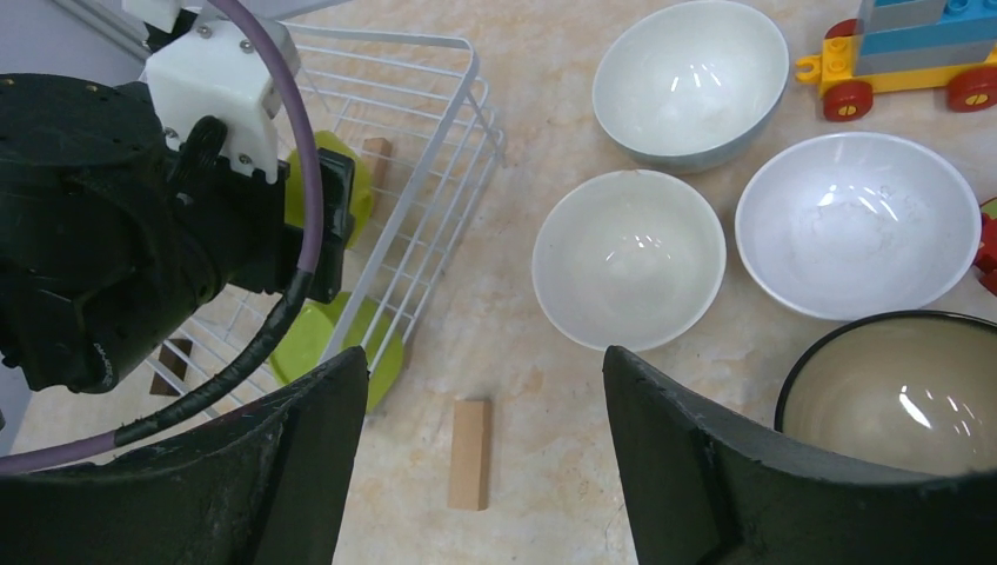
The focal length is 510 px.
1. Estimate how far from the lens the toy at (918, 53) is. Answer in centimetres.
Roughly 29.2 cm.
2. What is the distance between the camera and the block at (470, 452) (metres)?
Roughly 0.363 m.
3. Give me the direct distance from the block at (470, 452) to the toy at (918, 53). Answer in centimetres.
Roughly 37.3 cm in a straight line.
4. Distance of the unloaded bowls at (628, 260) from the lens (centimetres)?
Around 37.1 cm.
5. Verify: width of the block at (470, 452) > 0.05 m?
Nope
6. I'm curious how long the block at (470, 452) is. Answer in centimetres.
Looks like 7.5 cm.
